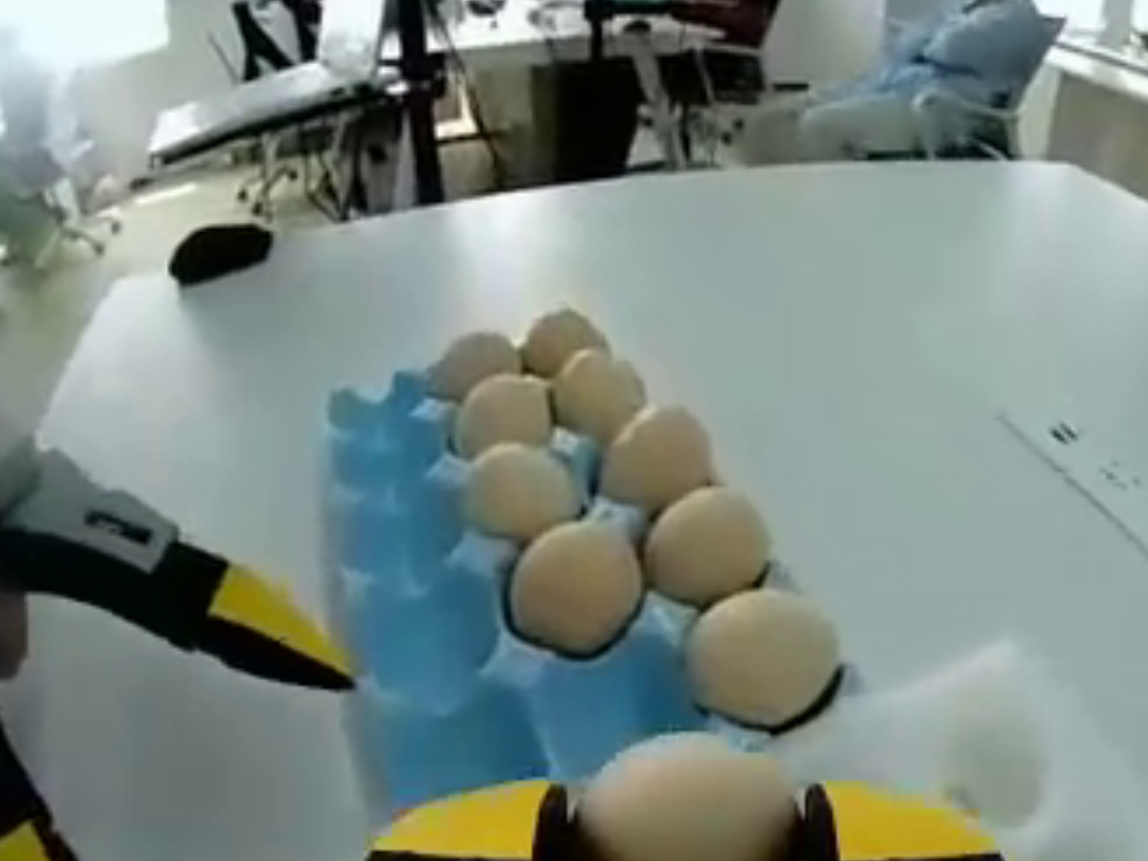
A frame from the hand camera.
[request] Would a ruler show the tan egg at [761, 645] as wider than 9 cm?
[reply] no
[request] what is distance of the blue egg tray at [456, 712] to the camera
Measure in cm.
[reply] 20.8 cm
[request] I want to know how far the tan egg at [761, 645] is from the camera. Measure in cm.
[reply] 20.5 cm
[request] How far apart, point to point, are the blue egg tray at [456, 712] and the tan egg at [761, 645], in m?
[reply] 0.095 m
